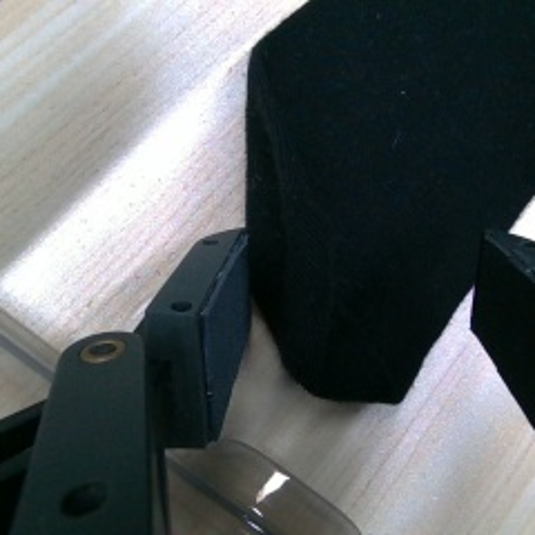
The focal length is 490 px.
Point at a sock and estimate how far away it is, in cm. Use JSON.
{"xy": [422, 103], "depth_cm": 12.0}
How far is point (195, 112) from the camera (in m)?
0.117
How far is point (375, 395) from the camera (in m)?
0.115
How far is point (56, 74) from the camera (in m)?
0.109
